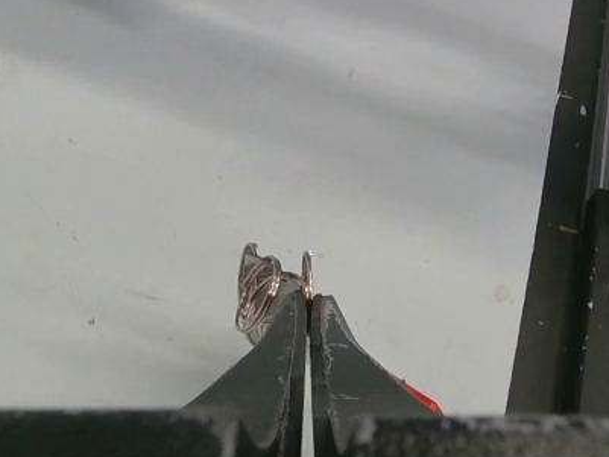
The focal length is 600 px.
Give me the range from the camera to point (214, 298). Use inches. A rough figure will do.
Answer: 14 inches, roughly.
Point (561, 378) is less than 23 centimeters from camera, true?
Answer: no
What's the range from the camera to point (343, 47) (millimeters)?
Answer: It's roughly 481 millimeters from the lens.
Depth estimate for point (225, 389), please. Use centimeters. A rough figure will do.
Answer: Roughly 9 centimeters.
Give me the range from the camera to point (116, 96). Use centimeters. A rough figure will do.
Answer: 43 centimeters.
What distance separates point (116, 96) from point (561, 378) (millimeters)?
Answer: I get 359 millimeters.
